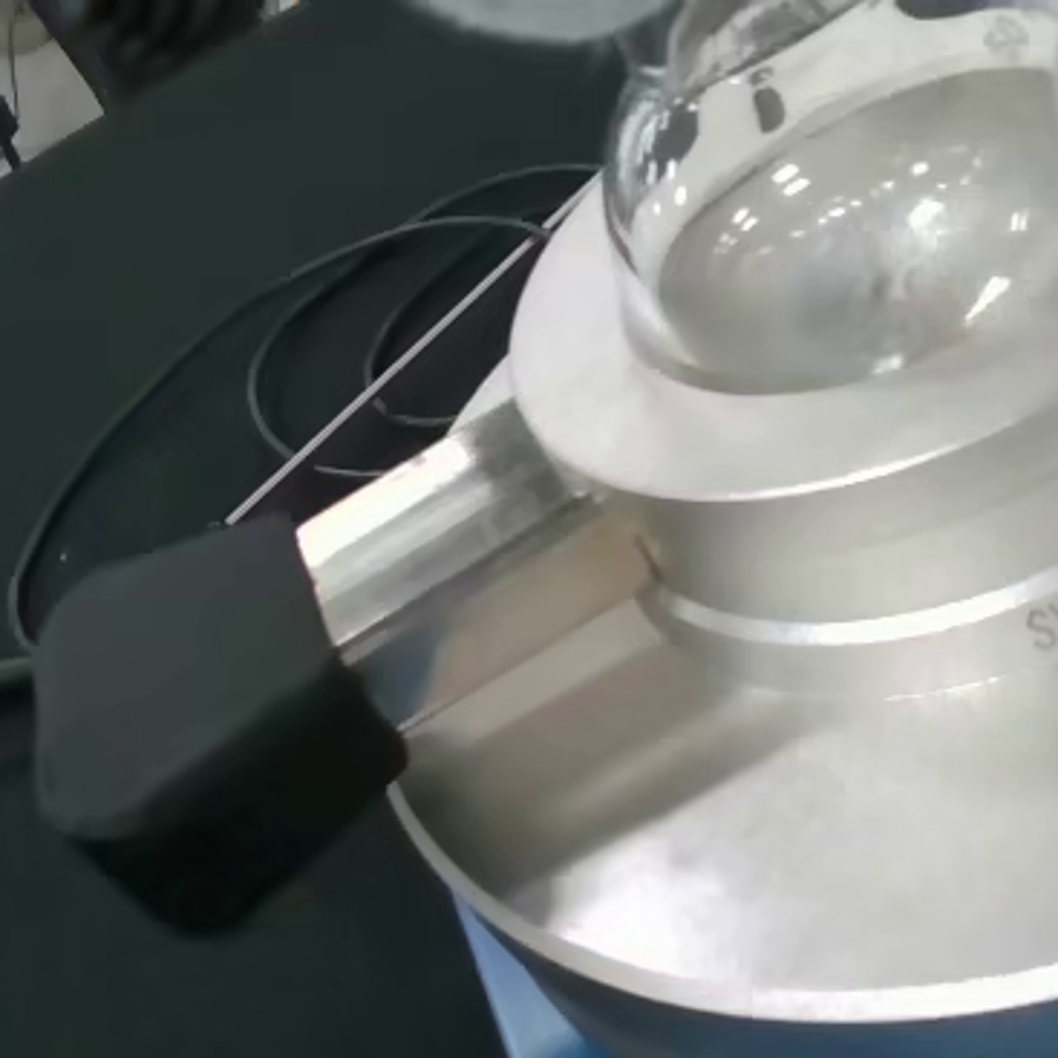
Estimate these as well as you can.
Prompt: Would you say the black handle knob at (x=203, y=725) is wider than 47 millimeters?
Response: No

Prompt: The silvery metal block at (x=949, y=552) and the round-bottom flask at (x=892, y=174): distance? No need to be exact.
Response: That's roughly 37 millimeters.

